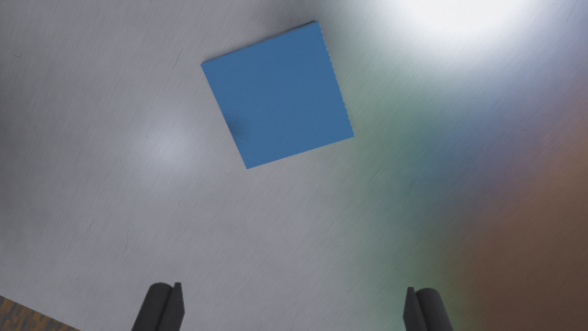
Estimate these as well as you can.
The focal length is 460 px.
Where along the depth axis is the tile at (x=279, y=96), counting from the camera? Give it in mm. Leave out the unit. 295
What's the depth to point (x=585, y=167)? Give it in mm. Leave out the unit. 319
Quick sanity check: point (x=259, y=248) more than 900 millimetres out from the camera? nope
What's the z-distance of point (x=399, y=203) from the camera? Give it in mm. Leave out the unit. 337
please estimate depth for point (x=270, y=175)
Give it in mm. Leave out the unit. 330
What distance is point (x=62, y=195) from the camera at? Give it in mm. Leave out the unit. 343
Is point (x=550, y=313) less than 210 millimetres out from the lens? nope
